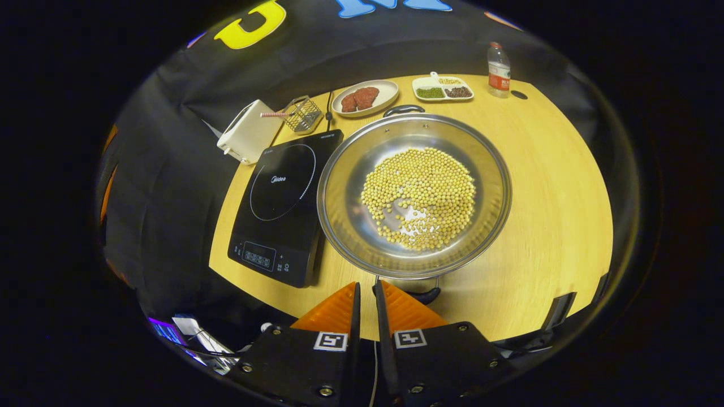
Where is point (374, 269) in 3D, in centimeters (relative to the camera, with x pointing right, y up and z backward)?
(1.3, -8.2, -19.9)

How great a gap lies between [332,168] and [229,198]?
503 mm

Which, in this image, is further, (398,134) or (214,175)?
(214,175)

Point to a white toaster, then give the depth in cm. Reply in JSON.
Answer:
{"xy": [245, 133], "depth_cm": 42.2}

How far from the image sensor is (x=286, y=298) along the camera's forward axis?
0.300m

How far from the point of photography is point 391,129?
28.2 cm

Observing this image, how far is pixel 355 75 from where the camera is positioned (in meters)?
0.476

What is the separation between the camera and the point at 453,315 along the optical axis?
192 mm

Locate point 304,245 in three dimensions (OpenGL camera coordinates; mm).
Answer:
(-92, -66, -266)

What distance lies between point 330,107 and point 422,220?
19.54 inches

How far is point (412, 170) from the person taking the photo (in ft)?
0.949

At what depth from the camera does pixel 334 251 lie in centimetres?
29.8

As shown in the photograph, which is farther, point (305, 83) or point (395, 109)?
point (305, 83)

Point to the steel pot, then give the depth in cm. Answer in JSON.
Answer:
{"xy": [416, 198], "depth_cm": 27.2}

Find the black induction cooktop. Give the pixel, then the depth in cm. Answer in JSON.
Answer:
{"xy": [283, 198], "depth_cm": 32.5}

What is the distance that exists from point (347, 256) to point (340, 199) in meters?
0.112

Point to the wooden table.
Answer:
[555, 186]

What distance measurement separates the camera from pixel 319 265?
0.300 metres

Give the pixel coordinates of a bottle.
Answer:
(498,70)

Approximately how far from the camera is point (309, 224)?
10.93 inches

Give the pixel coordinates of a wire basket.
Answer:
[302,113]

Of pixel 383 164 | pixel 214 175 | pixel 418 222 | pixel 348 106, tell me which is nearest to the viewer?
pixel 418 222

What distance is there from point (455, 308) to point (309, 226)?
0.870 ft
